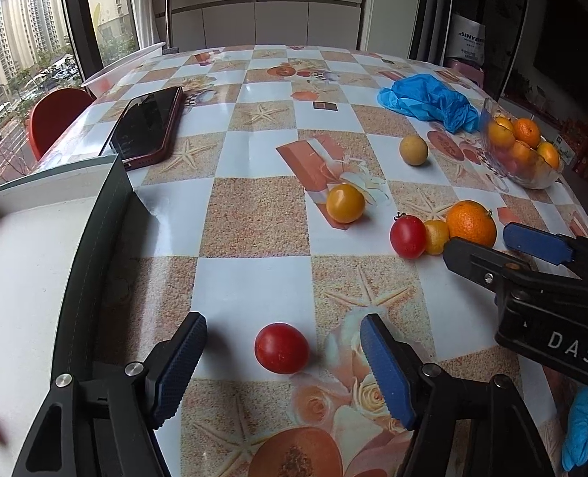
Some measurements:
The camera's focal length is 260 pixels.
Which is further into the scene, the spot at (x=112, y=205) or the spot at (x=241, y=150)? The spot at (x=241, y=150), it's more distant.
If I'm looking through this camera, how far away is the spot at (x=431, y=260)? It's 14.7cm away.
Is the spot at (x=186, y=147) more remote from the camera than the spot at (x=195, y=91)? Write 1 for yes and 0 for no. 0
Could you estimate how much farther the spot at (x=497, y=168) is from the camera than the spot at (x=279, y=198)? 5.2cm, approximately.
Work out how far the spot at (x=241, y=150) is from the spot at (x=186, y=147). About 5.1cm apart.
